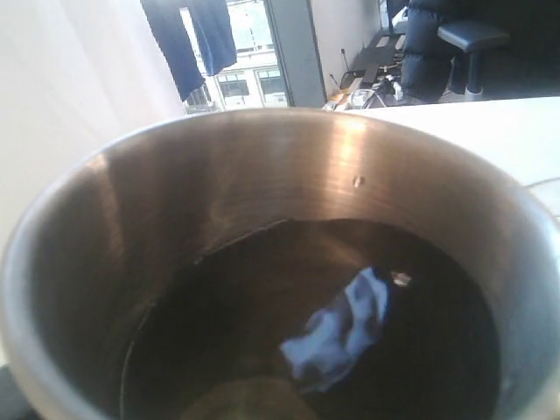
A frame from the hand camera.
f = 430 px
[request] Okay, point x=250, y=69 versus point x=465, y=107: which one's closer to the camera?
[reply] Point x=465, y=107, by the look of it.
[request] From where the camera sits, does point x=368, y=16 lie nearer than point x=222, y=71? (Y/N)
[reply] N
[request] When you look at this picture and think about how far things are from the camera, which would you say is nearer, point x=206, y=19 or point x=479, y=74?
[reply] The closer one is point x=479, y=74.
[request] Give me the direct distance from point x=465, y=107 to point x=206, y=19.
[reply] Around 102 cm, point to point.
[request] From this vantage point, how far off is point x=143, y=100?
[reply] It's roughly 57 cm from the lens.
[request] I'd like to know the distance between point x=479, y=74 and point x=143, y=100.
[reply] 89 cm or so.
